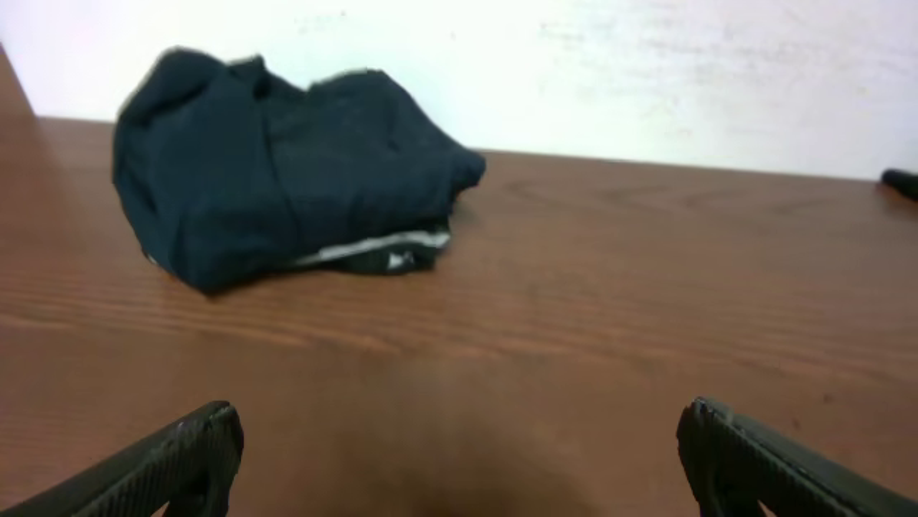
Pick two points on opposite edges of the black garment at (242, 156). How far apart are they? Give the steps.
Actual size ~ 26.9 cm
Edges: (120, 192), (417, 106)
Size in pixels = sqrt((417 - 120)**2 + (192 - 106)**2) = 309 px
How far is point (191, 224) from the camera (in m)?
0.293
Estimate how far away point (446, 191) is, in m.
0.352
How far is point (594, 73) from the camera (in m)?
0.543
